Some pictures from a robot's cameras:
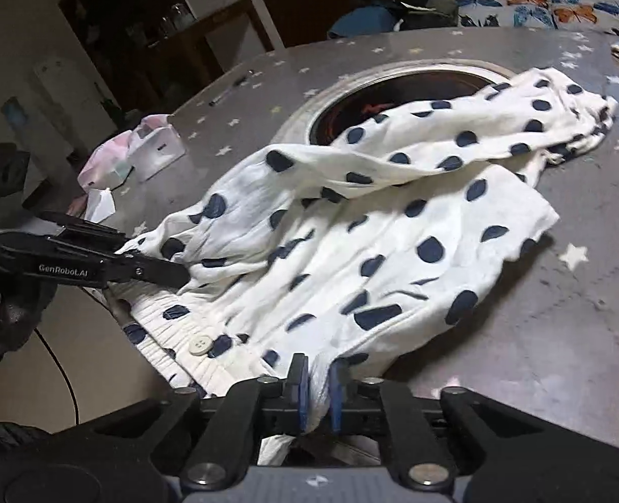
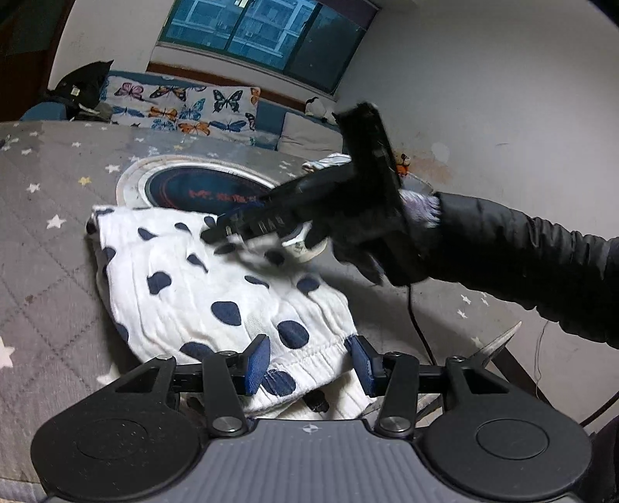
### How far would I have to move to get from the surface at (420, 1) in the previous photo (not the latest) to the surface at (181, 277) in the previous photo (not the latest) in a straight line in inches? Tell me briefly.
It's about 70.4 in.

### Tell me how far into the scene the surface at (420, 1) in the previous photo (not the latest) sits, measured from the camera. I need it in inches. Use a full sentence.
The surface at (420, 1) in the previous photo (not the latest) sits about 57.0 in away.

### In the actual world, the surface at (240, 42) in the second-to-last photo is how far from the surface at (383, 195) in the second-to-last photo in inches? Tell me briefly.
roughly 124.9 in

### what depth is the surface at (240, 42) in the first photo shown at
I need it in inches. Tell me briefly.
Roughly 112.2 in from the viewpoint.

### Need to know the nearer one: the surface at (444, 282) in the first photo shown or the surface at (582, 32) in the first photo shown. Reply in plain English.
The surface at (444, 282) in the first photo shown, I think.

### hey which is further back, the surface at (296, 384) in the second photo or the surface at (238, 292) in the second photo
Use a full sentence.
The surface at (238, 292) in the second photo lies farther out.

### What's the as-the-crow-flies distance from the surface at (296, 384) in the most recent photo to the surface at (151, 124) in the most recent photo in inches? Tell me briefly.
Roughly 75.0 in.

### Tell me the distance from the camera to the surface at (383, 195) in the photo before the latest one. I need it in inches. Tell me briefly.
It's 10.9 in away.

